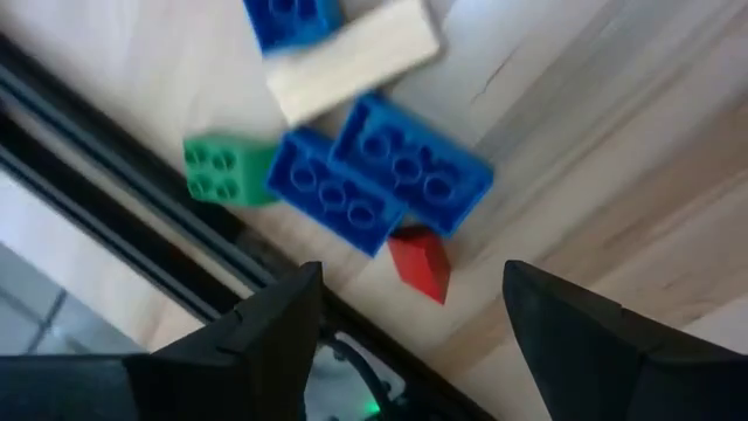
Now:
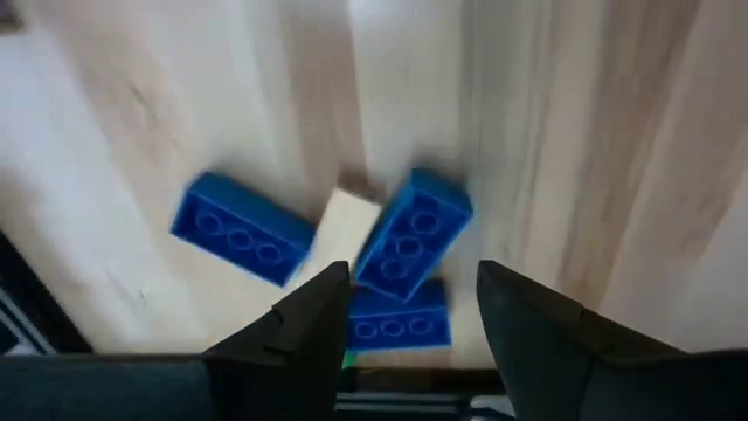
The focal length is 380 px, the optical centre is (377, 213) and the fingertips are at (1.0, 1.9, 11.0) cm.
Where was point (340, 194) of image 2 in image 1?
[406, 2]
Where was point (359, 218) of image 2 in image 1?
[404, 44]
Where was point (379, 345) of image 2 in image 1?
[306, 207]
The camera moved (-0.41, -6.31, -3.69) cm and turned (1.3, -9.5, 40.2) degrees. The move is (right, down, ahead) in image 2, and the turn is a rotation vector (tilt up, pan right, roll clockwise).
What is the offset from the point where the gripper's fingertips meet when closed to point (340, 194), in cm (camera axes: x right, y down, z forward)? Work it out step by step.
In image 1: (406, 2)
Lens distortion: small
Without the rotation = (406, 2) rotated by (-1.3, 9.5, -40.2) degrees = (325, 23)
Shift in y = 23 - 194 = -171 px
Pixels from centre = 23 - 213 = -190 px
Depth = (focal length * move down - pixels from centre * move ahead) / shift = (380 * (-6.31) - (-190) * (-3.69)) / (-171) = (-2397.8 - 701.1) / (-171) = -3098.9 / (-171) = 18.1 cm
Right of the camera = (x - centre x) * depth / focal length = (340 - 377) * 18.1 / 380 = -1.8 cm
Down from the camera = (y - centre y) * depth / focal length = (194 - 213) * 18.1 / 380 = -0.9 cm
Offset = (right, down, depth) - fingertips = (-1.8, -0.9, 18.1) - (1.0, 1.9, 11.0) = (-2.8, -2.8, 7.1) cm
Between the fingers? no
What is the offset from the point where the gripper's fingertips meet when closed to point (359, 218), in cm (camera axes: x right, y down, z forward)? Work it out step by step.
In image 1: (404, 44)
Lens distortion: small
Without the rotation = (404, 44) rotated by (-1.3, 9.5, -40.2) degrees = (350, 55)
Shift in y = 55 - 218 = -163 px
Pixels from centre = 55 - 213 = -158 px
Depth = (focal length * move down - pixels from centre * move ahead) / shift = (380 * (-6.31) - (-158) * (-3.69)) / (-163) = (-2397.8 - 583.02) / (-163) = -2980.82 / (-163) = 18.3 cm
Right of the camera = (x - centre x) * depth / focal length = (359 - 377) * 18.3 / 380 = -0.9 cm
Down from the camera = (y - centre y) * depth / focal length = (218 - 213) * 18.3 / 380 = 0.2 cm
Offset = (right, down, depth) - fingertips = (-0.9, 0.2, 18.3) - (1.0, 1.9, 11.0) = (-1.9, -1.7, 7.3) cm
Between the fingers? no
